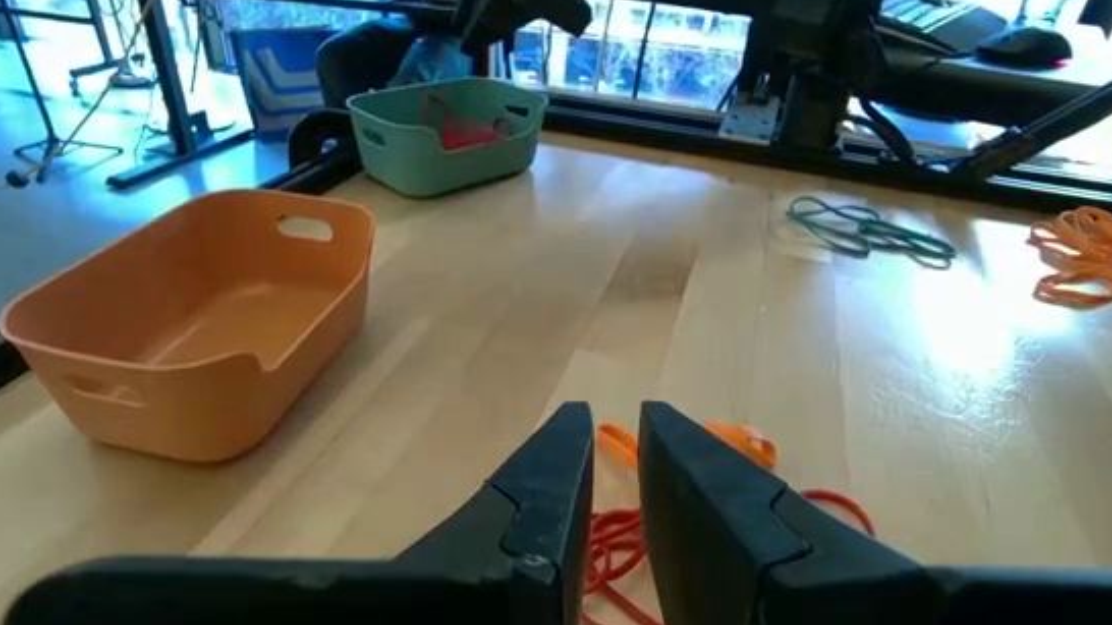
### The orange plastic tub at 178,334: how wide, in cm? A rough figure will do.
approx. 15 cm

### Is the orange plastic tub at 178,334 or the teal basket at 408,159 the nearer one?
the orange plastic tub

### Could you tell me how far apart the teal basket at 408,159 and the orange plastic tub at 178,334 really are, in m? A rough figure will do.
approx. 0.22 m

